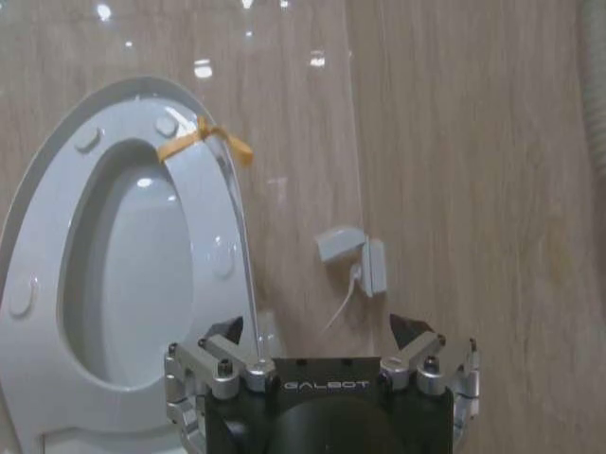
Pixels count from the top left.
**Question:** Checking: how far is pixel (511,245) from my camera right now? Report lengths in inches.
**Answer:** 14.8 in.

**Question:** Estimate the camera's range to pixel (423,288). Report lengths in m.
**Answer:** 0.620 m.

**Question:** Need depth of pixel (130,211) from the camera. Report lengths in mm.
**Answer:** 537 mm.

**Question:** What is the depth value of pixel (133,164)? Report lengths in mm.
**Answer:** 540 mm.

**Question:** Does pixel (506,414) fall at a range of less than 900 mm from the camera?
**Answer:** Yes.

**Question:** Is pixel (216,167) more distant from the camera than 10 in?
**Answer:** Yes.

